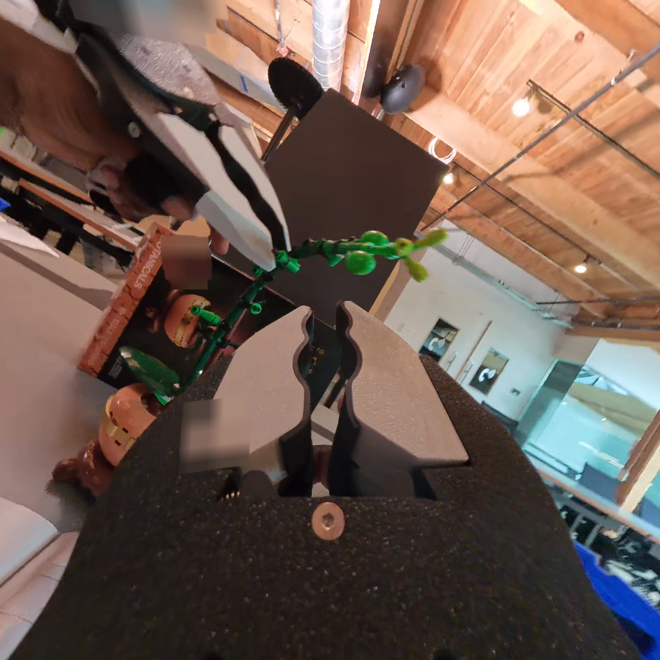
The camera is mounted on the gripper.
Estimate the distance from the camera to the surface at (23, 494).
17.6 centimetres
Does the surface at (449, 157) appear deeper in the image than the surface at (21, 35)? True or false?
true
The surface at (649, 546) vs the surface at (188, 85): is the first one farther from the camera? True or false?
true
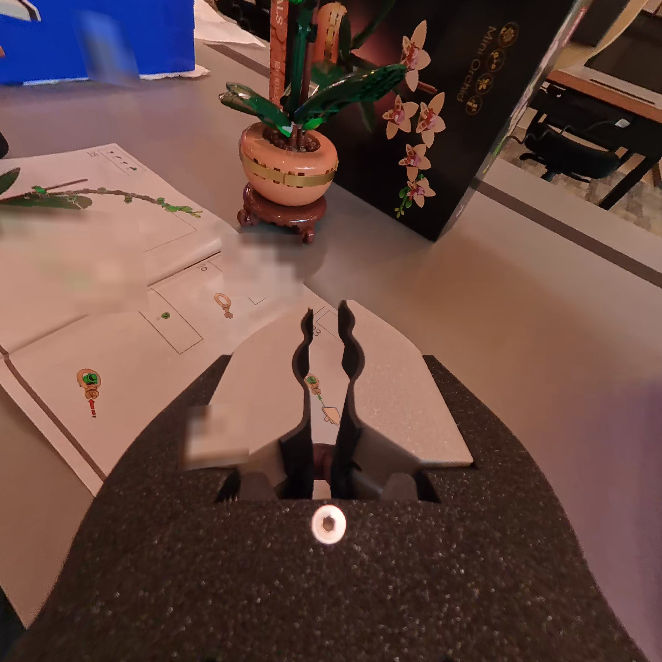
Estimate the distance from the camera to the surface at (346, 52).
26.1 centimetres
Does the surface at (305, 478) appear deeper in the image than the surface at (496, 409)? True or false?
false
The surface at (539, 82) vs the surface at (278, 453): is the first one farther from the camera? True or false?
true
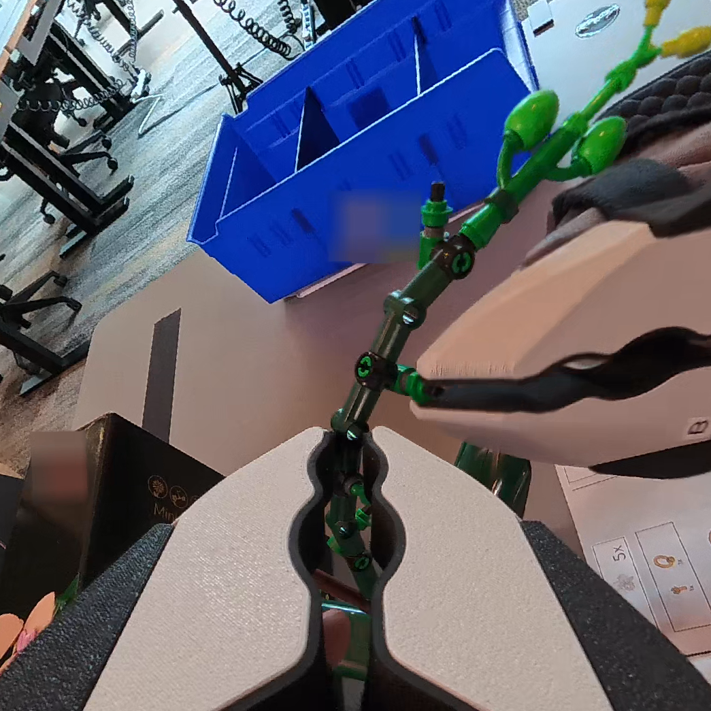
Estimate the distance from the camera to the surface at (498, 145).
45.5 centimetres
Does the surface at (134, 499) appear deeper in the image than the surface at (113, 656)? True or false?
true
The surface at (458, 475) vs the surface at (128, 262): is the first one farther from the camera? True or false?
false
